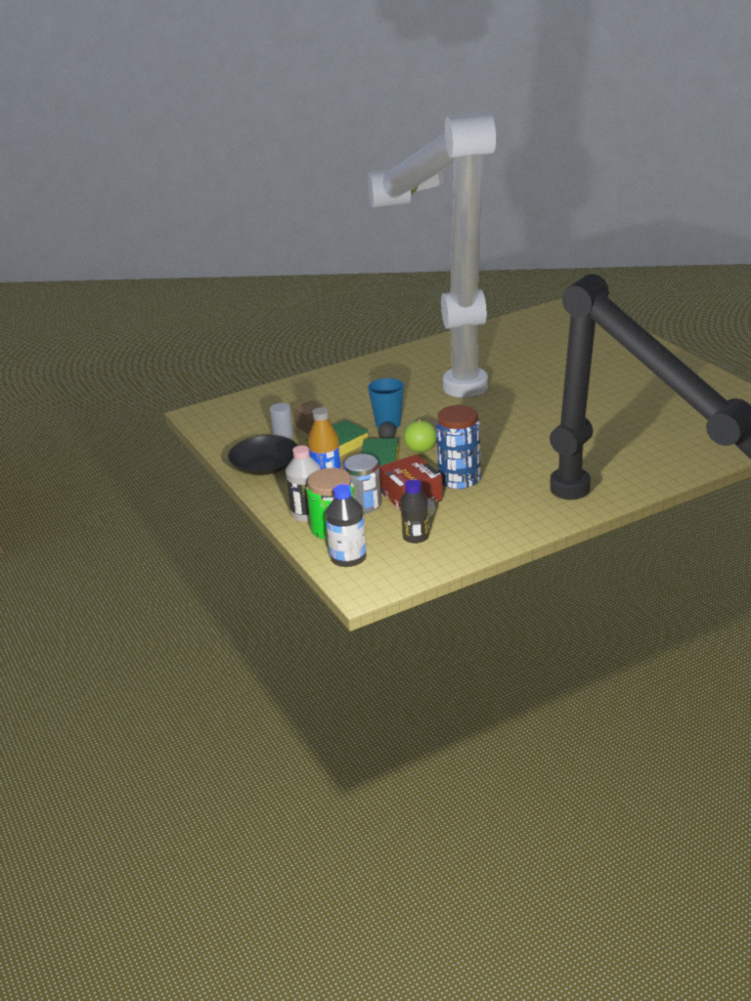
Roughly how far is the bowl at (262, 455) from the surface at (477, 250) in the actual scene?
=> It comes to 0.63 m.
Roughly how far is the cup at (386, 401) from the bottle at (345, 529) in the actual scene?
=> It comes to 0.51 m.
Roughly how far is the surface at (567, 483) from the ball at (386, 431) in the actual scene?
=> It comes to 0.44 m.
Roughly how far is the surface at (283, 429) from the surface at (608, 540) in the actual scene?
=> It comes to 1.50 m.
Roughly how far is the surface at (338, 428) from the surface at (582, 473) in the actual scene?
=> It comes to 0.55 m.
